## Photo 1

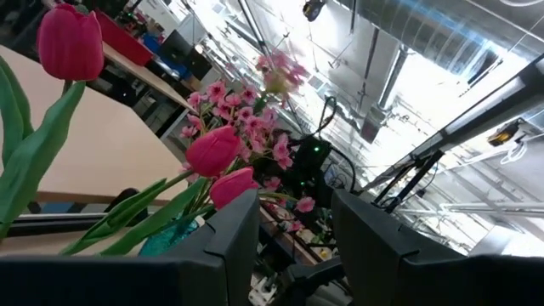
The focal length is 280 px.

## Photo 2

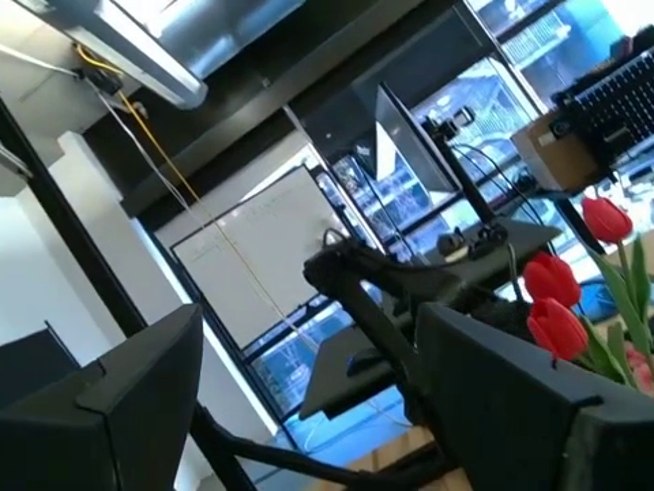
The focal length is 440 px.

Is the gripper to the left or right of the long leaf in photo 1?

right

